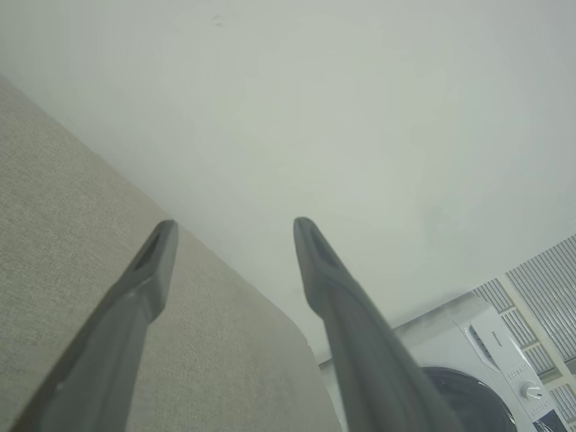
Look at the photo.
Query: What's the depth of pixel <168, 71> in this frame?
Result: About 50.1 cm from the camera.
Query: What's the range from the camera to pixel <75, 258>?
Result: It's 24.3 cm away.
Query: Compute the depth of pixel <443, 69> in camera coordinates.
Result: Maybe 68.1 cm.
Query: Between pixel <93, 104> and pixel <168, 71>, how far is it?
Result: roughly 15.2 cm
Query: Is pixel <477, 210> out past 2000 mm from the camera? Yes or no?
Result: no
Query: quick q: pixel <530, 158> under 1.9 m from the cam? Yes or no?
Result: yes
